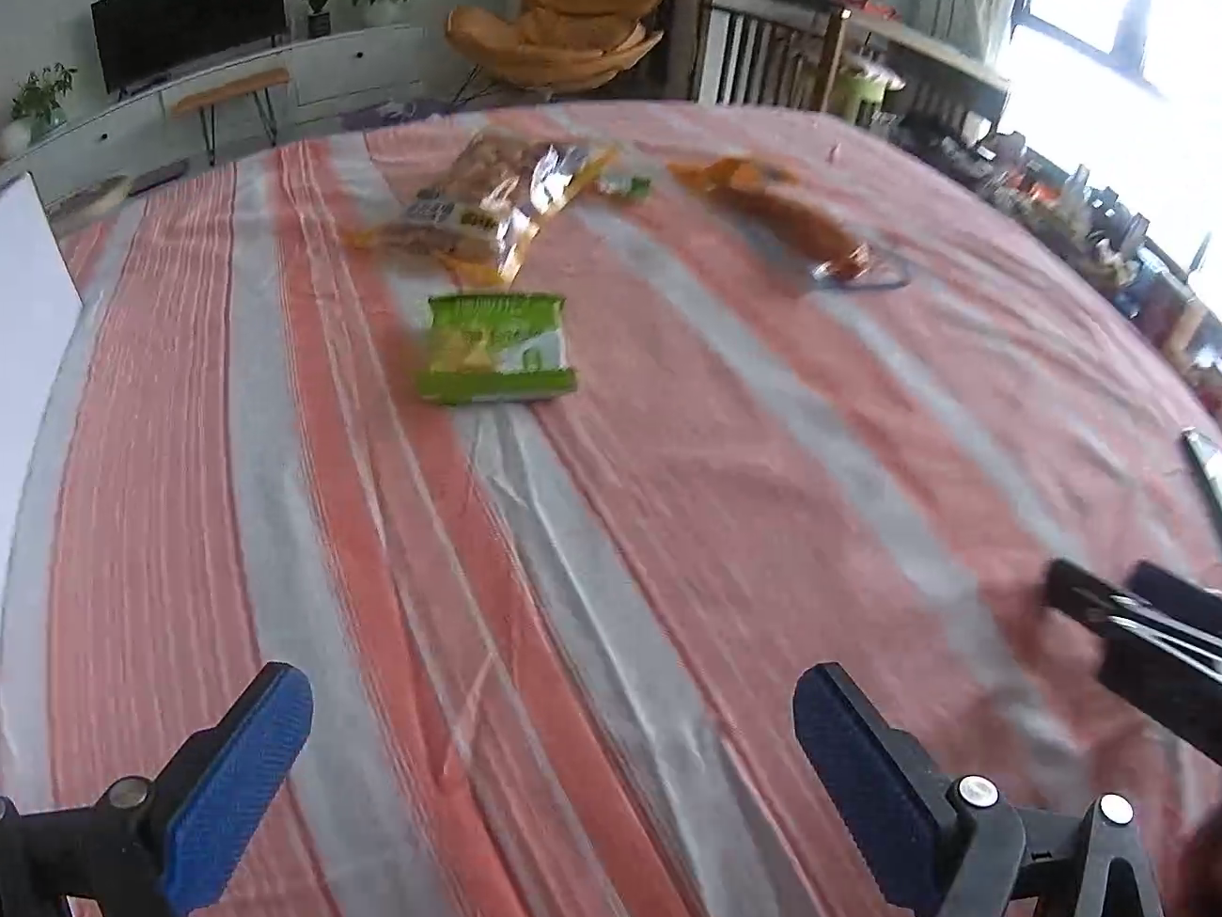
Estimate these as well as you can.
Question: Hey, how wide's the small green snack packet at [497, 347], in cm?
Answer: 5.1 centimetres

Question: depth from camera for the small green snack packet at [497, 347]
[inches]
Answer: 8.1 inches

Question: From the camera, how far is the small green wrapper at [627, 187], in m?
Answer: 0.324 metres

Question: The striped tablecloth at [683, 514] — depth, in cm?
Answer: 17.5 centimetres

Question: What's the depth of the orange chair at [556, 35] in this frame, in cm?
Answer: 155.6 centimetres

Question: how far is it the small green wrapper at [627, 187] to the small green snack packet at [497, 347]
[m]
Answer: 0.197 metres

